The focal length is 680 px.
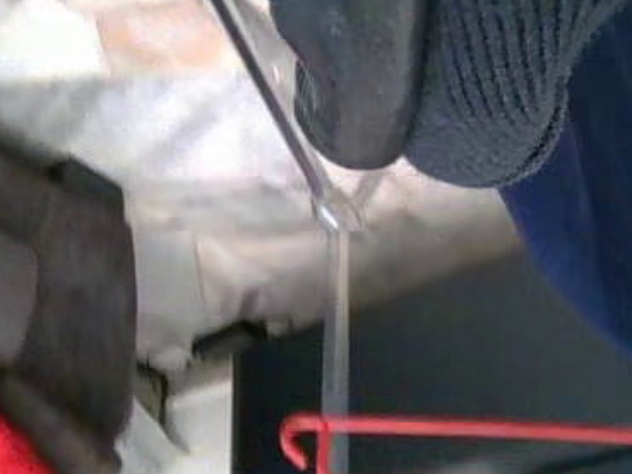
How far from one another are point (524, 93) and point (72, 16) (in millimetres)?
1024

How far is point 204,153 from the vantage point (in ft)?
4.093

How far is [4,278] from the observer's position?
98.4cm

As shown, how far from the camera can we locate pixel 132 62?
1056mm

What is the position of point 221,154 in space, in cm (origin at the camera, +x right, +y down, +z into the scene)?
(-16.7, -14.8, 125.5)

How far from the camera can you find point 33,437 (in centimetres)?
94.1

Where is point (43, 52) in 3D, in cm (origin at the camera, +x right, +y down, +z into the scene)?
(-39.4, -27.1, 103.7)

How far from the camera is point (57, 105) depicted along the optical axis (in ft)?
3.700

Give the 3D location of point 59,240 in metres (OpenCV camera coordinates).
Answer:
(-0.395, 0.004, 1.111)

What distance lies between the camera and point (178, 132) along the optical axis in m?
1.194

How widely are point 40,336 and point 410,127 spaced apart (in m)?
1.038

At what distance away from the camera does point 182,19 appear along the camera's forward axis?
0.988m

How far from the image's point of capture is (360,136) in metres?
0.075

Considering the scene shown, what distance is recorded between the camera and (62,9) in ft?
3.194
